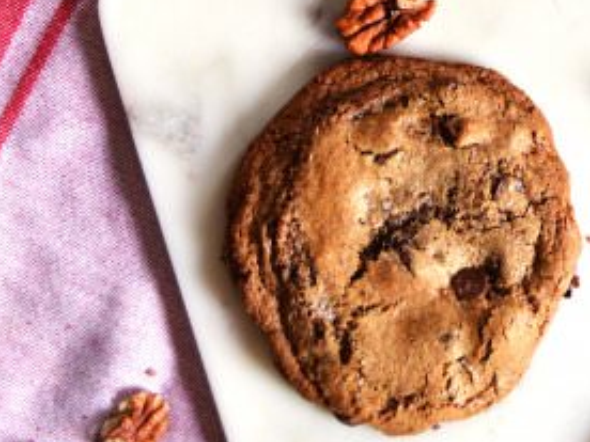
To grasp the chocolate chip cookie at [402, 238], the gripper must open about 8.6 cm.
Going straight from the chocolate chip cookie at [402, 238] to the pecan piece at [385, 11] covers 5.7 cm.
